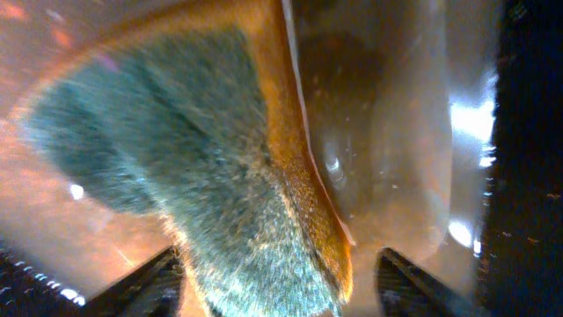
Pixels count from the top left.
As seen in the photo, which lies farther from the camera: the spot at 464,237 or the spot at 22,135? -> spot at 464,237
Distance from camera: which is greater, the spot at 459,160 or the spot at 56,292? -> spot at 56,292
What's the z-distance of the spot at 405,181 from the camera (cm)? -> 9.4
Give the depth of the spot at 483,61 relative to the camera. (Unit: cm) -> 7.2
How far does the camera sit from the spot at 73,143 (cm)? -> 7.8
How far do you reckon the spot at 483,61 is from the spot at 464,237 (cm)? -> 6.8
How far is the spot at 459,160 from the spot at 56,292 (cm)? -> 16.4
